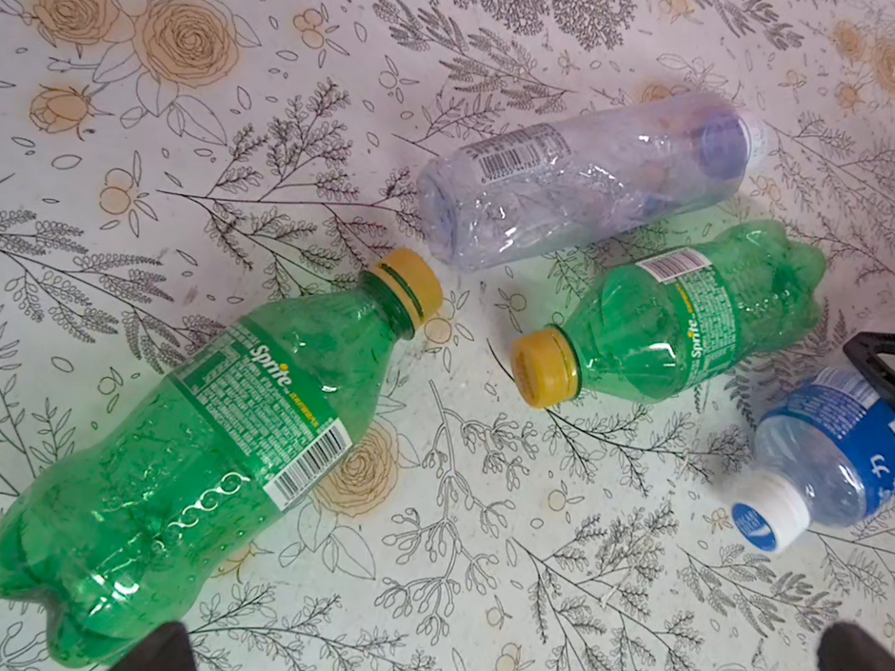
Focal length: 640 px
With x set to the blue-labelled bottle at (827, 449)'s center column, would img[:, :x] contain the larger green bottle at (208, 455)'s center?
yes
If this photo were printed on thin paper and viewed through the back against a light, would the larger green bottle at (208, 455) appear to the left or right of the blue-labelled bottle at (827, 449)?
right
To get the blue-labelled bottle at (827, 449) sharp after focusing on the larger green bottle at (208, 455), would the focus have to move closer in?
no
